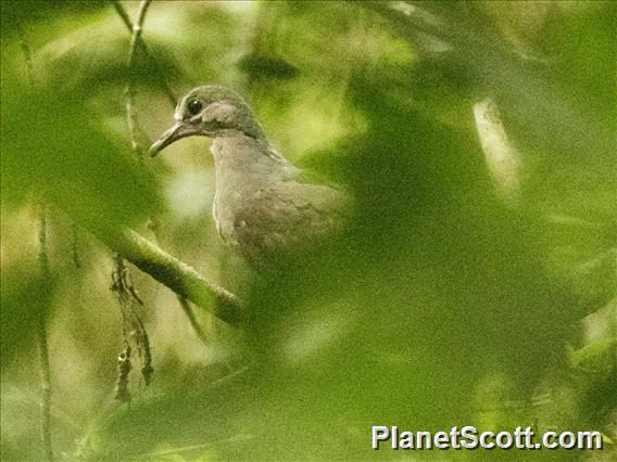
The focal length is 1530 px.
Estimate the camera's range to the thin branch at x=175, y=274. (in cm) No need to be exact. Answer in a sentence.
Looking through the camera, the thin branch at x=175, y=274 is about 77 cm away.
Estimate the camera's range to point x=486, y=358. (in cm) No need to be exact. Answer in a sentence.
Looking through the camera, point x=486, y=358 is about 53 cm away.
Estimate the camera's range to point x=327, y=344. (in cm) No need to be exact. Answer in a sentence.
Looking through the camera, point x=327, y=344 is about 53 cm away.
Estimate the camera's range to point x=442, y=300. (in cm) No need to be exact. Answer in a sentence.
Looking through the camera, point x=442, y=300 is about 53 cm away.
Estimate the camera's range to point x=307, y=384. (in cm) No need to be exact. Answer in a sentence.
Looking through the camera, point x=307, y=384 is about 53 cm away.
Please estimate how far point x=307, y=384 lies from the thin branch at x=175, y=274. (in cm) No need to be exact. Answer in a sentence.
The estimated distance from the thin branch at x=175, y=274 to point x=307, y=384 is 25 cm.
